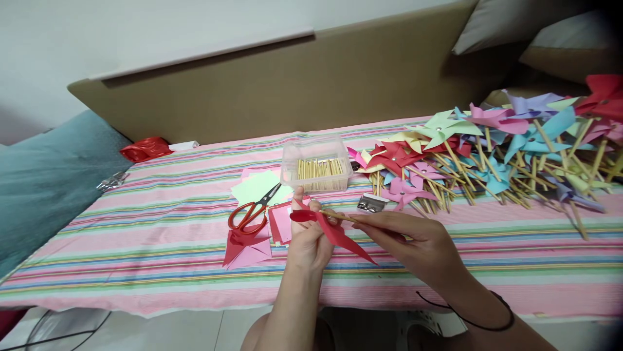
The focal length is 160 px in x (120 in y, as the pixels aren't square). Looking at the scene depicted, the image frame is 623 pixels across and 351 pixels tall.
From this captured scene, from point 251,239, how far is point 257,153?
0.409 metres

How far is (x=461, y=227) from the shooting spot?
0.315 metres

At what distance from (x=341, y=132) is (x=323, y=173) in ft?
0.926

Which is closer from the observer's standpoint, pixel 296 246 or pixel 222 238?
pixel 296 246

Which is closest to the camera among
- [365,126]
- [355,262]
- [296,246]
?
[296,246]

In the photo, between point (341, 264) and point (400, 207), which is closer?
point (341, 264)

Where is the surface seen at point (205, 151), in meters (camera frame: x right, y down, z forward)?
(-0.444, -0.145, 0.690)

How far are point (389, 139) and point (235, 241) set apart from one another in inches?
18.17

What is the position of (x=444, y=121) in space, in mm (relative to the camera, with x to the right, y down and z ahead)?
(281, -147, 314)

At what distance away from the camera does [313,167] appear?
489 millimetres

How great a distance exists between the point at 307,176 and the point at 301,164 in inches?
2.78

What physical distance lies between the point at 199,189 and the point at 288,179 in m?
0.306

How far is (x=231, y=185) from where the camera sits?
0.490 meters

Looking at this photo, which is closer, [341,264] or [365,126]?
[341,264]

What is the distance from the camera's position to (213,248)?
14.10 inches

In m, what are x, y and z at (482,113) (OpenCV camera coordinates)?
(0.324, -0.151, 0.285)

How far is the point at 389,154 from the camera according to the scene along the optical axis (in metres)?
0.364

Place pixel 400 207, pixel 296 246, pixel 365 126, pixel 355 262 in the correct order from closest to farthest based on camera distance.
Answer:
pixel 296 246, pixel 355 262, pixel 400 207, pixel 365 126

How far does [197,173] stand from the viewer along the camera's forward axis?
589mm

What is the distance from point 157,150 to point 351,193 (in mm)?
885

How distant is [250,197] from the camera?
1.452 ft

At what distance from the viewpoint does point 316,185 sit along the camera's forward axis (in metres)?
0.436

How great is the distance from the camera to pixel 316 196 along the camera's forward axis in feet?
1.434
